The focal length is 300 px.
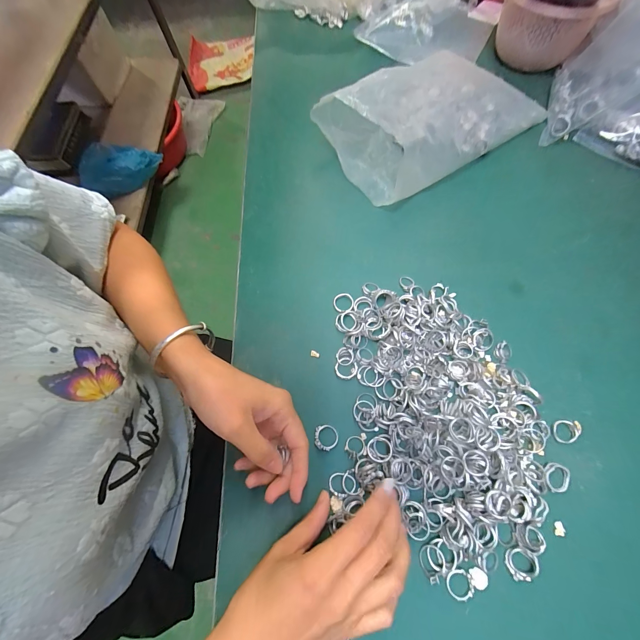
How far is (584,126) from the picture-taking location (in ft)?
1.28

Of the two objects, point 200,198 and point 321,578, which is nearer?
point 321,578

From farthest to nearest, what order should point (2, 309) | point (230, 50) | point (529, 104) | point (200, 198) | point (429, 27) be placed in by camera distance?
point (230, 50) > point (200, 198) > point (429, 27) > point (529, 104) > point (2, 309)

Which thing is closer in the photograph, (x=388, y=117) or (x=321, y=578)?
(x=321, y=578)

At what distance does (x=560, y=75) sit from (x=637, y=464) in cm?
49.7

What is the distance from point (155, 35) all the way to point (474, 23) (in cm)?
222.2

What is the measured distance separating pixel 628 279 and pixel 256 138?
1.625 ft

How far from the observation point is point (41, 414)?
6.67 inches

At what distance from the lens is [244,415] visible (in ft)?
0.72

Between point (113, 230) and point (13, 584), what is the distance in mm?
272

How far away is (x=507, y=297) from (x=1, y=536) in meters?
0.42

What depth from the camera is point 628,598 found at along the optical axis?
23.1 centimetres

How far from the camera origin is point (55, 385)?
0.18m

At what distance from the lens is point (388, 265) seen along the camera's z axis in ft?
1.15

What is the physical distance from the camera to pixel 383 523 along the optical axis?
0.21 metres

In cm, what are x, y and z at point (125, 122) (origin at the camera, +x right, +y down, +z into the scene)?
(-83.9, -85.2, 130.8)

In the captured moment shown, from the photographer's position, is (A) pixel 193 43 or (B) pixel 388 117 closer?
(B) pixel 388 117

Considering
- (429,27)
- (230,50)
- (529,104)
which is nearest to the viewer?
(529,104)

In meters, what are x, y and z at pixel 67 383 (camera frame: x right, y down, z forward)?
(-0.154, 0.039, 0.185)

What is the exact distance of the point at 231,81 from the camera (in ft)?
5.21

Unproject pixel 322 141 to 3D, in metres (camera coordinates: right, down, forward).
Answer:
(0.004, -0.237, 0.400)

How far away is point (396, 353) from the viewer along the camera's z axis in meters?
0.30

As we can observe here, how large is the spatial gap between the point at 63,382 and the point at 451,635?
326 millimetres
